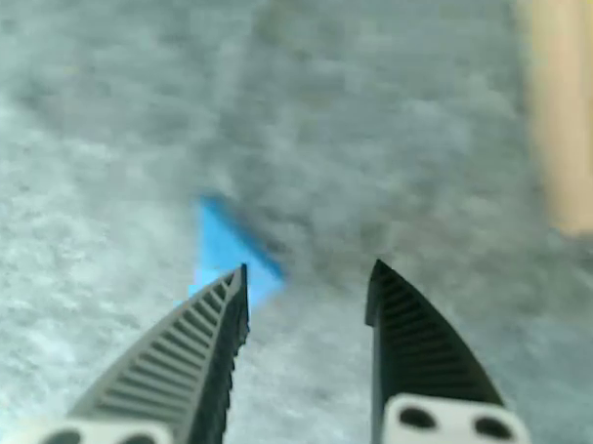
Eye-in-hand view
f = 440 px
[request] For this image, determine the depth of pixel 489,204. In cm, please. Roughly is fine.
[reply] Approx. 13 centimeters.
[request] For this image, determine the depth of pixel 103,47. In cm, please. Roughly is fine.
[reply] Approx. 10 centimeters.
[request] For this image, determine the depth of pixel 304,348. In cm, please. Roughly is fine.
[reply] Approx. 15 centimeters.
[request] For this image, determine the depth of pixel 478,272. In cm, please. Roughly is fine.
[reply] Approx. 14 centimeters.
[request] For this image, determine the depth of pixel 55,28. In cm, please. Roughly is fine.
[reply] Approx. 10 centimeters.
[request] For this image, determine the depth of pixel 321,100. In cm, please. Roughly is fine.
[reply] Approx. 11 centimeters.
